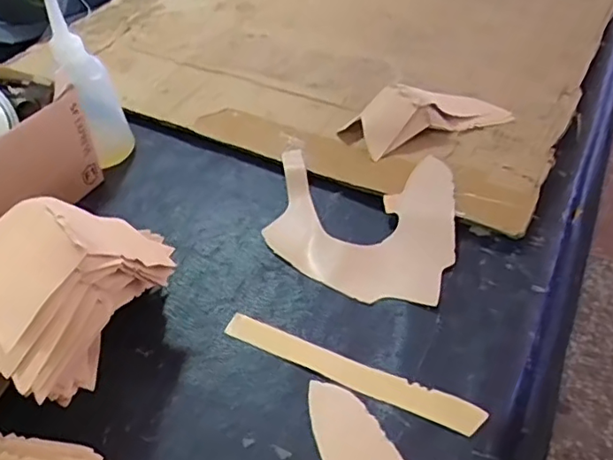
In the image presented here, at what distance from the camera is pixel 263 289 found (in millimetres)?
437

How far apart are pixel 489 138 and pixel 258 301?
0.270 meters

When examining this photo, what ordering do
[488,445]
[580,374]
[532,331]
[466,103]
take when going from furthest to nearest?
[580,374]
[466,103]
[532,331]
[488,445]

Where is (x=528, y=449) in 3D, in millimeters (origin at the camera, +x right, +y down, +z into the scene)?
(146, 145, 381)

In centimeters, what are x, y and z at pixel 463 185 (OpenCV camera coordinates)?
(13.2, -3.8, 48.8)

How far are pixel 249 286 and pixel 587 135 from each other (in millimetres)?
356

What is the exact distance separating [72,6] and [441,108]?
1.909ft

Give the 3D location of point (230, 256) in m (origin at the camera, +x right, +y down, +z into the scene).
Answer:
(-0.062, 0.022, 0.463)

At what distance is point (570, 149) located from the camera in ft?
1.732

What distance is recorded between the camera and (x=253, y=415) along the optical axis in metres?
0.362

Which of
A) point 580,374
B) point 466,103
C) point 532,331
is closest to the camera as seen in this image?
point 532,331

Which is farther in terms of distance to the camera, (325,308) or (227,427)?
(325,308)

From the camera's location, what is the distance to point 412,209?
1.574 ft

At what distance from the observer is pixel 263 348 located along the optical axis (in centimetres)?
39.7

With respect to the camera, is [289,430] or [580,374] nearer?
[289,430]

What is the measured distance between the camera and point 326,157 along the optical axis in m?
0.527

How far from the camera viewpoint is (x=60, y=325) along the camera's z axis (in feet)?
1.023

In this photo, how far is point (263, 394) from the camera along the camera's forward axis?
37.2 cm

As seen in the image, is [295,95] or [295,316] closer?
[295,316]

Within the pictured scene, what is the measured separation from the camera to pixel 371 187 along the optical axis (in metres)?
0.499

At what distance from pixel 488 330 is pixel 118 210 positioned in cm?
33.4

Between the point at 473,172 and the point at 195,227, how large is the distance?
24.6 centimetres

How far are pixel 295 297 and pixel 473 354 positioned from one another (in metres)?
0.131
